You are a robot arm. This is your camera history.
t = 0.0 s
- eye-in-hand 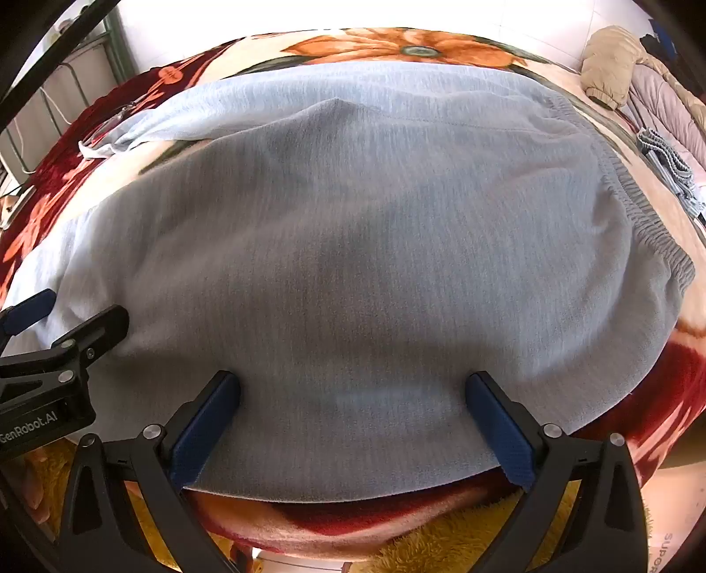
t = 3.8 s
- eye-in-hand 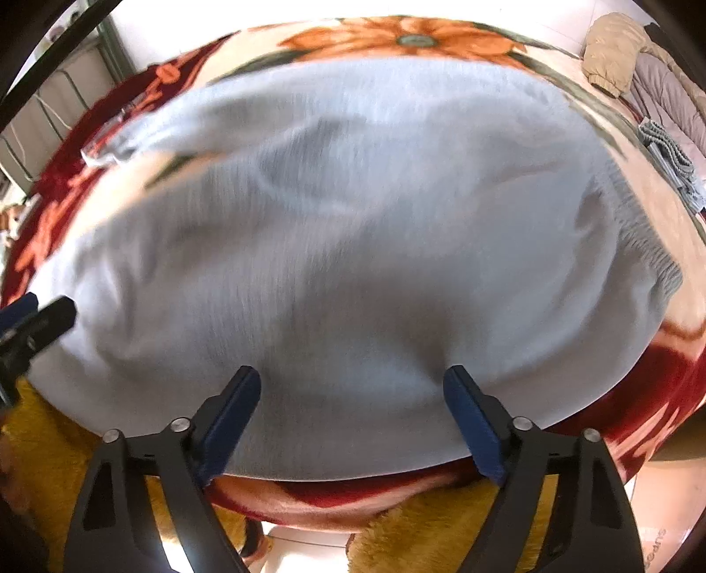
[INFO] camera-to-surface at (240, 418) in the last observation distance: 3.5 inches
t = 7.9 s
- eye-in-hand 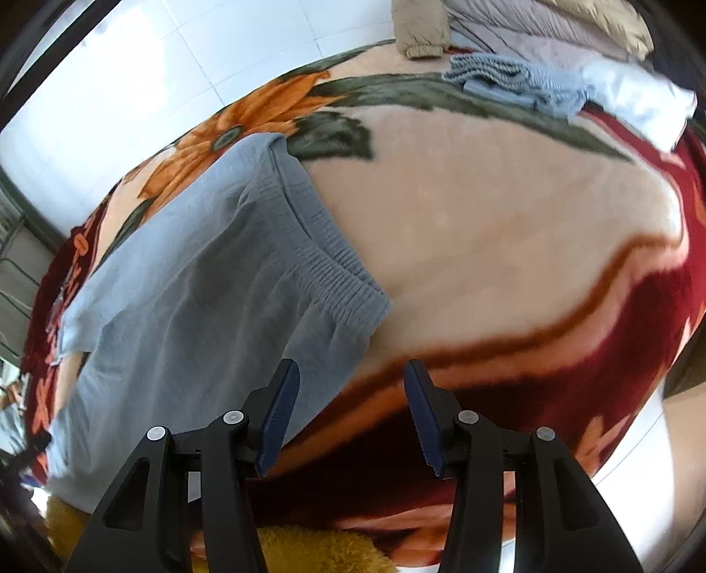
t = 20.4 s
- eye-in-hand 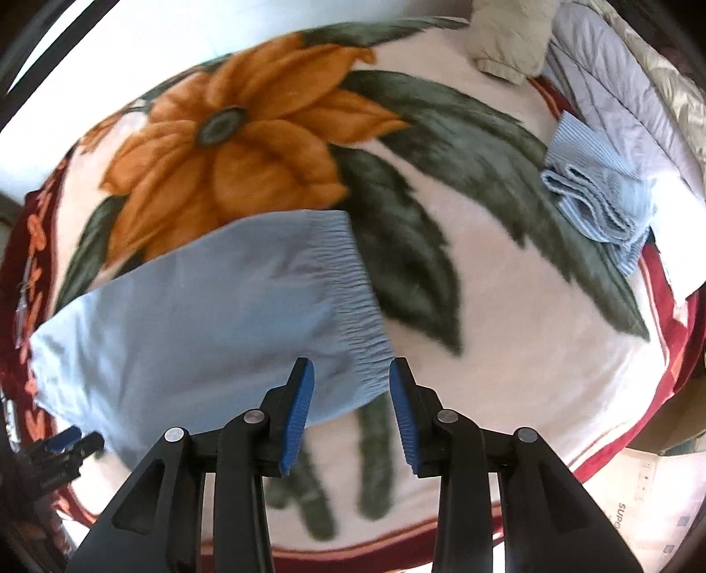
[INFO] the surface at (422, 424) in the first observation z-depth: 3.6 inches
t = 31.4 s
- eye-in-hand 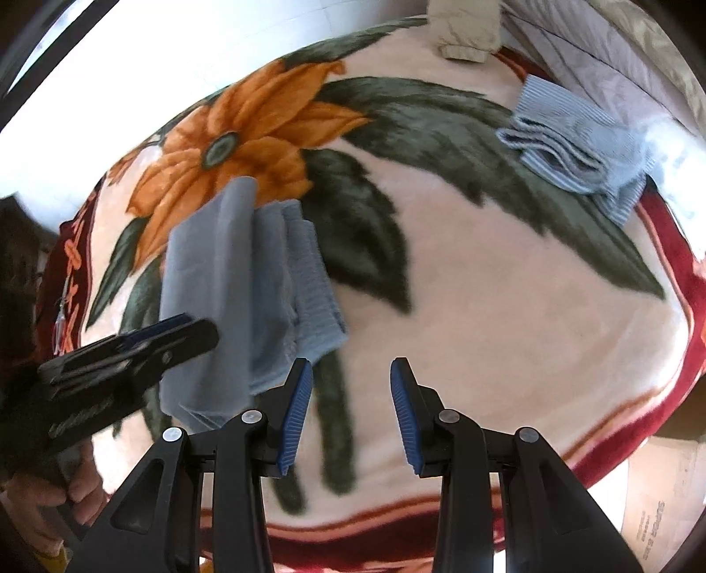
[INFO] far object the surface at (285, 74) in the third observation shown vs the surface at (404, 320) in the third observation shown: the surface at (285, 74) in the third observation shown
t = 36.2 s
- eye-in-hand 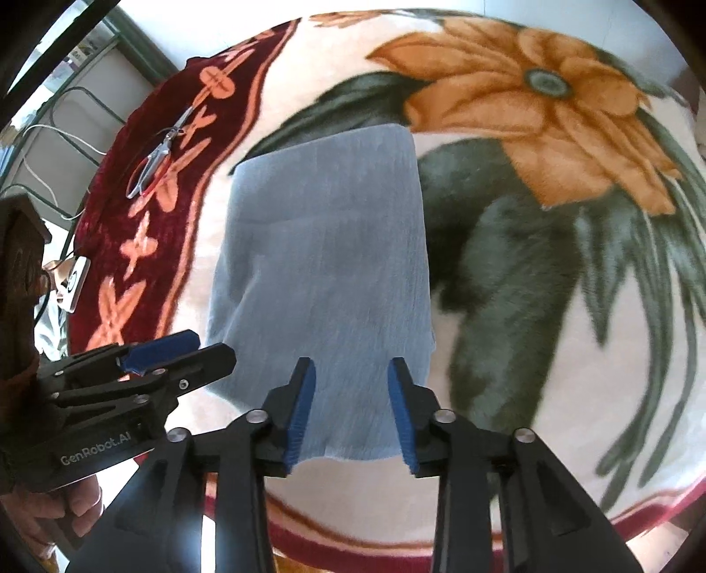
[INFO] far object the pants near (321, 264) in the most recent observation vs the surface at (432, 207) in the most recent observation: the surface at (432, 207) in the most recent observation
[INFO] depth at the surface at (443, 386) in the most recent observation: 6.3 inches
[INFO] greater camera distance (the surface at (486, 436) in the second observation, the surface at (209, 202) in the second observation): the surface at (209, 202) in the second observation
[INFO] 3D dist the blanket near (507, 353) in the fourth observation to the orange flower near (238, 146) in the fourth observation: 14.8 inches
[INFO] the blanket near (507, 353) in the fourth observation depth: 7.5 inches
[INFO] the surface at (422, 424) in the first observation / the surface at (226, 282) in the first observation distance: 3.7 inches
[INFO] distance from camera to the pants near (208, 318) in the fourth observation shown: 7.9 inches
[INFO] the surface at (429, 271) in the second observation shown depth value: 4.7 inches
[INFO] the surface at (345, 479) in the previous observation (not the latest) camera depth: 7.4 inches
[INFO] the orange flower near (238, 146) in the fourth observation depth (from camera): 11.4 inches
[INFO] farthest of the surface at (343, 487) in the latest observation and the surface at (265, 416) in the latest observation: the surface at (343, 487) in the latest observation
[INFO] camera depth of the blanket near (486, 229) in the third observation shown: 6.2 inches
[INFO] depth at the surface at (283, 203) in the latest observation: 7.3 inches
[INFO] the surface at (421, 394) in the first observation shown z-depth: 3.7 inches
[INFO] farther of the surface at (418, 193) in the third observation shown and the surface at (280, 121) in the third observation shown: the surface at (280, 121) in the third observation shown
